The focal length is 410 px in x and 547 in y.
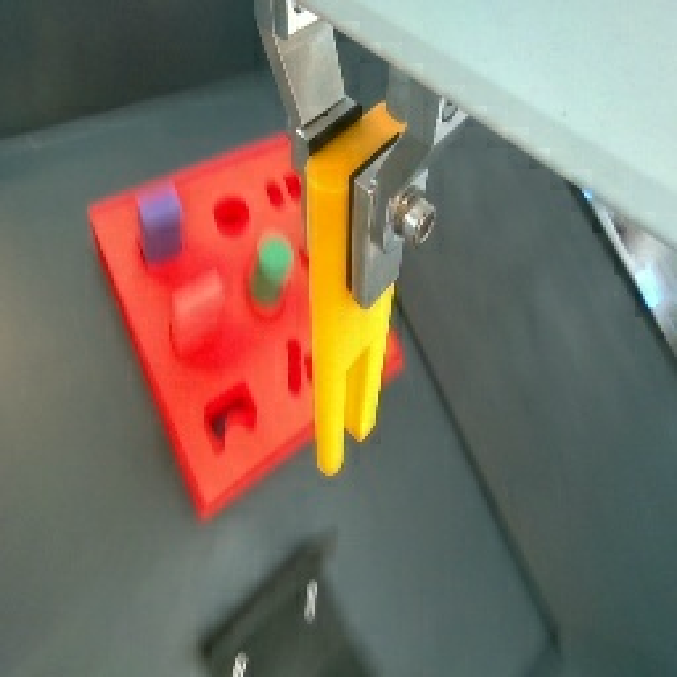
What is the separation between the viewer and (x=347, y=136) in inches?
5.32

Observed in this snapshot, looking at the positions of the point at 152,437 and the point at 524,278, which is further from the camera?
the point at 524,278

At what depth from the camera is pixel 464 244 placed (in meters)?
0.484

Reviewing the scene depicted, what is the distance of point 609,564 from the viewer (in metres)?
0.436

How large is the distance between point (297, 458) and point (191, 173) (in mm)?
243

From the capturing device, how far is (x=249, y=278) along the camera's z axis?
1.282 ft

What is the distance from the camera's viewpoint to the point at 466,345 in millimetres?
486

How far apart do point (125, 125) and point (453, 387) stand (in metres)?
0.441

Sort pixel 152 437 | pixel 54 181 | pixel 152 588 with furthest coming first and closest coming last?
1. pixel 54 181
2. pixel 152 437
3. pixel 152 588

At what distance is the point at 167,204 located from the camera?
341 mm

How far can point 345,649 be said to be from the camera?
377 mm

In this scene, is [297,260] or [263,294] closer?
[263,294]

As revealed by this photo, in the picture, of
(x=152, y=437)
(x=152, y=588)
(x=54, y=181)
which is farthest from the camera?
(x=54, y=181)

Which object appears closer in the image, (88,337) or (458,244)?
(88,337)

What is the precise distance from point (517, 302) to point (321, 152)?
395 millimetres

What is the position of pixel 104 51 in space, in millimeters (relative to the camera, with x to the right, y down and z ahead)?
(-232, -221, 419)

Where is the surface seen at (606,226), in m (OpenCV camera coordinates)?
(0.383, -0.116, 0.566)

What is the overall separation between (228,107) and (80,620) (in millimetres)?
440

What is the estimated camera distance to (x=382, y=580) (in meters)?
0.415

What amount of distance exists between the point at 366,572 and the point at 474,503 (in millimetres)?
151

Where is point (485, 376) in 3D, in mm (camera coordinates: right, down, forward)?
(180, 34, 479)

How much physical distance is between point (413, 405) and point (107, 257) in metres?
0.341

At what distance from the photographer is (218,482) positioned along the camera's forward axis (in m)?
0.341
